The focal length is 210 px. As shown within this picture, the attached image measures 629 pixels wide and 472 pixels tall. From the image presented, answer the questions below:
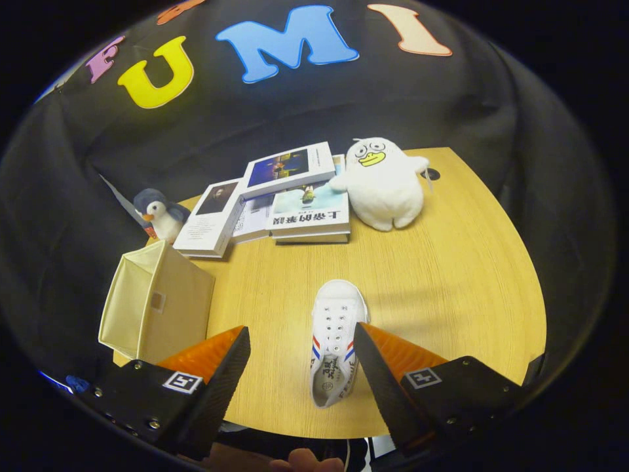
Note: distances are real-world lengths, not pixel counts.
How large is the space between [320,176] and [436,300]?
1.207 ft

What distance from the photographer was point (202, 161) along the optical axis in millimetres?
689

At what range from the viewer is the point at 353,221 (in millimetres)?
475

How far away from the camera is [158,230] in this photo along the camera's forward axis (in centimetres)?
52.0

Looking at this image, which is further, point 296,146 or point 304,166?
point 296,146

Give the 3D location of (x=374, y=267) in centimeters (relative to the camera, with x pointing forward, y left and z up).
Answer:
(38.9, -11.3, -6.7)

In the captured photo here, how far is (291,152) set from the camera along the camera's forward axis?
0.558 m

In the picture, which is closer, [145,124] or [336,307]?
[336,307]

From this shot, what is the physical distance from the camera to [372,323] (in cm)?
32.1

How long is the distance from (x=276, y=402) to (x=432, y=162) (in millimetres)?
774

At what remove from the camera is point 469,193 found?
1.449 feet

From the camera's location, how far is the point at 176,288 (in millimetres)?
337

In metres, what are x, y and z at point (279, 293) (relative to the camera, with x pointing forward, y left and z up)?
(0.403, 0.068, -0.129)

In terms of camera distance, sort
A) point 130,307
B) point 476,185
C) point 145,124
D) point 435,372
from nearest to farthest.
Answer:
point 435,372, point 130,307, point 476,185, point 145,124

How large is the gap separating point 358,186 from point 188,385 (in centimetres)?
39.5

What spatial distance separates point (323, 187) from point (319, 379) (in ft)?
1.365

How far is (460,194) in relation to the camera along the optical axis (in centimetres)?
44.6
